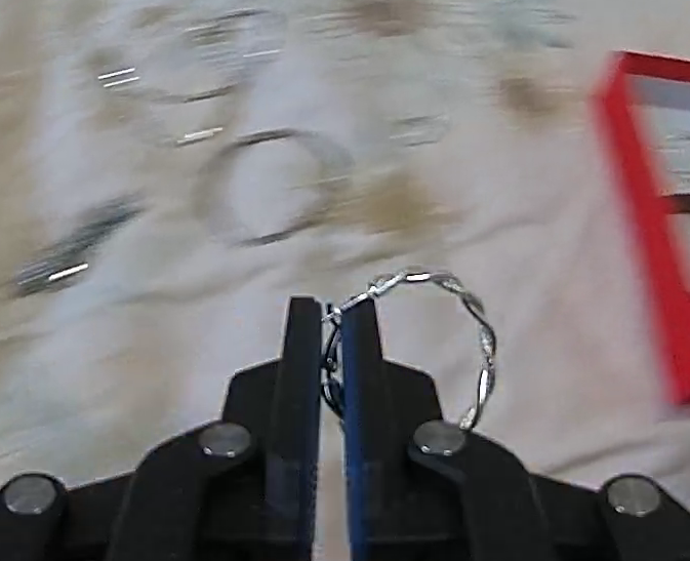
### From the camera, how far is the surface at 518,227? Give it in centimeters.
approximately 30.9 cm

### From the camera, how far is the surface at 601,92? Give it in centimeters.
approximately 35.1 cm

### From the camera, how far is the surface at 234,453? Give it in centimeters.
approximately 8.3 cm

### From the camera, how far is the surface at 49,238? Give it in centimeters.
approximately 28.7 cm

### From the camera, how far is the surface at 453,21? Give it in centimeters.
approximately 38.1 cm

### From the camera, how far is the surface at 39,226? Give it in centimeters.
approximately 28.9 cm

